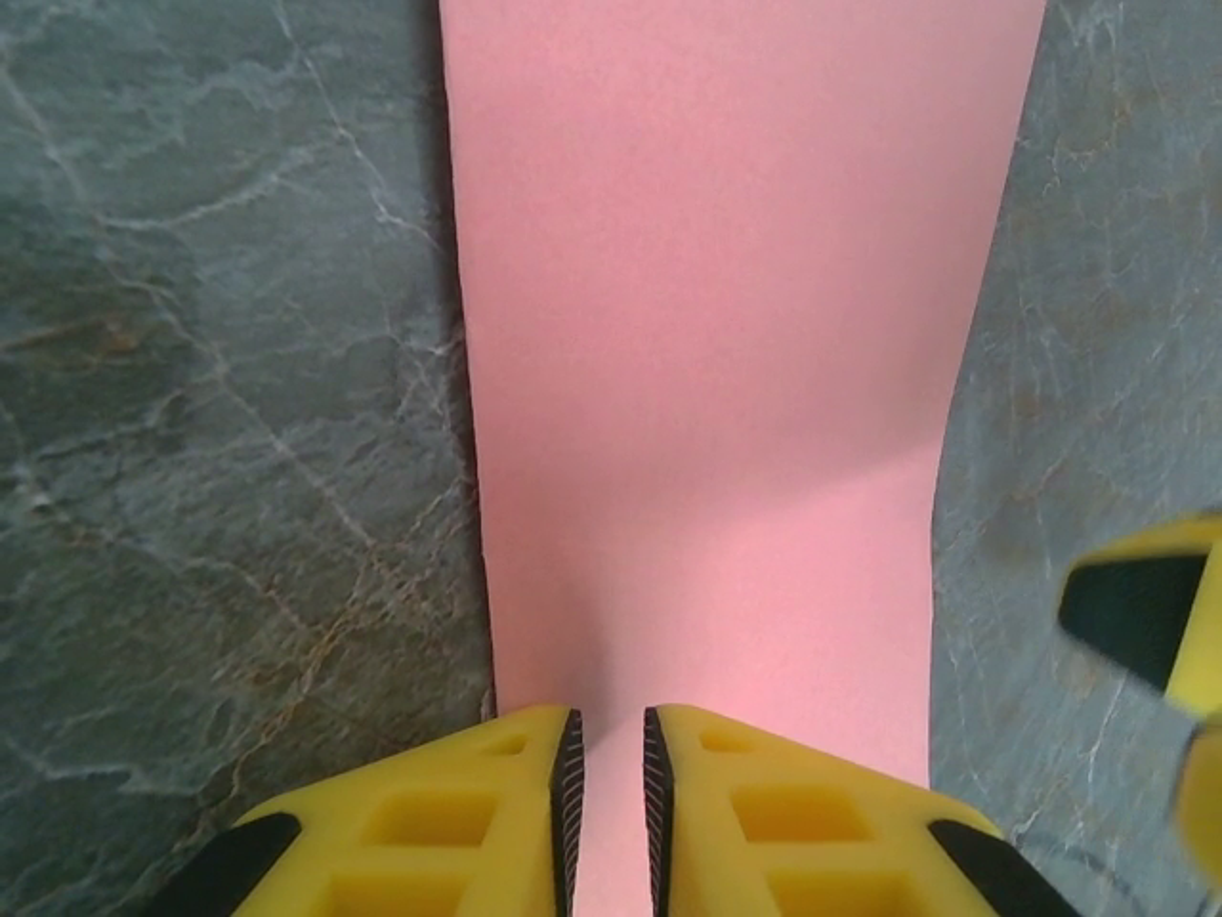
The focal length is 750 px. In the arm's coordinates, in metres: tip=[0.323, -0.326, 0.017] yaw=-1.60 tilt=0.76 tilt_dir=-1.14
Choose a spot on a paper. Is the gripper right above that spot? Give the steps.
Paper: pixel (728, 201)
Where the gripper would land: (589, 725)
Error right in the image ~ 0.022 m
Error up in the image ~ 0.068 m
Image right, in the arm's axes = (cos(yaw), sin(yaw)) = (cos(-1.60), sin(-1.60)) = (-0.029, -1.000)
Image up, in the arm's axes = (-sin(yaw), cos(yaw)) = (1.000, -0.029)
Move = error right * image right + error up * image up = 0.022 * (-0.029, -1.000) + 0.068 * (1.000, -0.029) = (0.067, -0.024) m
Goal = tip + move = (0.323, -0.326) + (0.067, -0.024) = (0.390, -0.350) m
Distance to move = sqrt(0.067**2 + (-0.024)**2) = 0.071 m
Lined up (within 0.02 m)? 0.071 >= 0.02, so no
